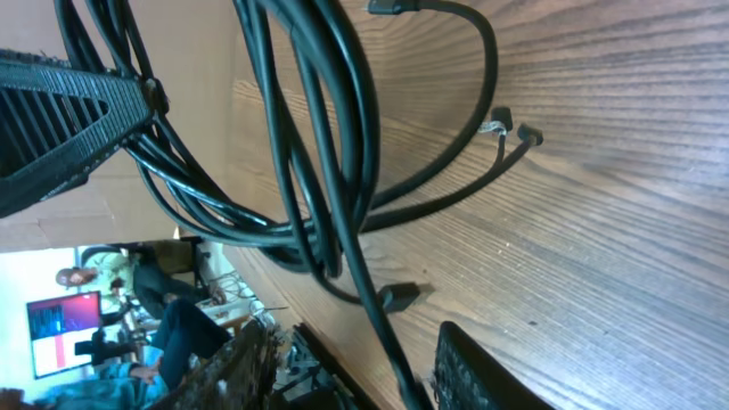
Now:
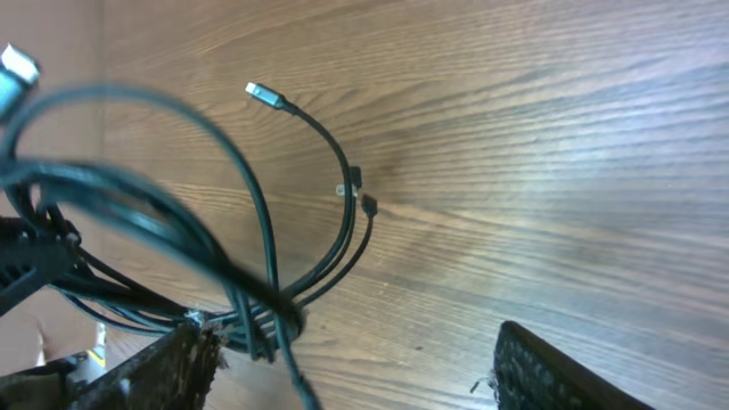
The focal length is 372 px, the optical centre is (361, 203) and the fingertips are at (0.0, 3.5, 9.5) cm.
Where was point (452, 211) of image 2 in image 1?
[622, 176]
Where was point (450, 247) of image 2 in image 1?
[605, 220]
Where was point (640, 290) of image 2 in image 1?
out of view
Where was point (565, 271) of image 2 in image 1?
out of view
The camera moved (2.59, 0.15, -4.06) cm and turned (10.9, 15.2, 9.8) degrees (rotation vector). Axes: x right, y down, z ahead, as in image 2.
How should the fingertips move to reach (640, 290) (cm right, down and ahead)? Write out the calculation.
Match in image 1: out of view, so can't triangulate
Estimated depth: about 26.2 cm
Right of the camera: about 20.0 cm
Down from the camera: about 6.3 cm
Offset = (right, down, depth) - fingertips = (20.0, 6.3, 26.2) - (0.0, 3.5, 9.5) = (20.0, 2.8, 16.7) cm
Would closing now pinch that exact spot? no
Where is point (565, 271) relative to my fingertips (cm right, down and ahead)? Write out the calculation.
Match in image 1: out of view, so can't triangulate
Estimated depth: about 29.0 cm
Right of the camera: about 16.1 cm
Down from the camera: about 5.4 cm
Offset = (right, down, depth) - fingertips = (16.1, 5.4, 29.0) - (0.0, 3.5, 9.5) = (16.1, 1.9, 19.5) cm
Would closing now pinch that exact spot? no
